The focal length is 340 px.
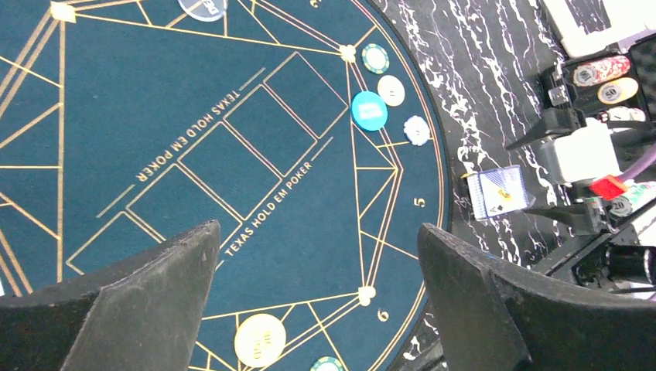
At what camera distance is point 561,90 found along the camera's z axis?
1.780 ft

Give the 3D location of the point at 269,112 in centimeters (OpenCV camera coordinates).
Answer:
(-5.7, -8.4, 36.7)

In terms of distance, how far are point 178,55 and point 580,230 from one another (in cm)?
45.4

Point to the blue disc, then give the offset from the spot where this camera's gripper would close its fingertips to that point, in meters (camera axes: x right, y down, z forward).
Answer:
[369,110], offset (0.061, -0.114, 0.265)

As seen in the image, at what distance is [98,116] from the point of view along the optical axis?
30.1 centimetres

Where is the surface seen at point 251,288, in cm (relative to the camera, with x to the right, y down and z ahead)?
(-7.2, 10.1, 33.8)

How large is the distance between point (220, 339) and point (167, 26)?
1.034 feet

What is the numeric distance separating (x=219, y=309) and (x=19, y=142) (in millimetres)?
224

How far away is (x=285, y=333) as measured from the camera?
13.65 inches

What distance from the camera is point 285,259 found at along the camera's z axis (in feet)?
1.17

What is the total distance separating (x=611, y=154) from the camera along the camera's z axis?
287 millimetres

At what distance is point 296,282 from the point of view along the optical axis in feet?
1.18

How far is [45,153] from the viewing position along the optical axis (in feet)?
0.93

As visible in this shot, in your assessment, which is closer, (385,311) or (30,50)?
(30,50)

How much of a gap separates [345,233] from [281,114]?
15.3 cm

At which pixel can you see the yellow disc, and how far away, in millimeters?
[260, 340], 331 millimeters

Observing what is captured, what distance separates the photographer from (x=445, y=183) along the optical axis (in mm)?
455

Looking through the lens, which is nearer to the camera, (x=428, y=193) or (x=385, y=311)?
(x=385, y=311)

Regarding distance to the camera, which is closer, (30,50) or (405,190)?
(30,50)
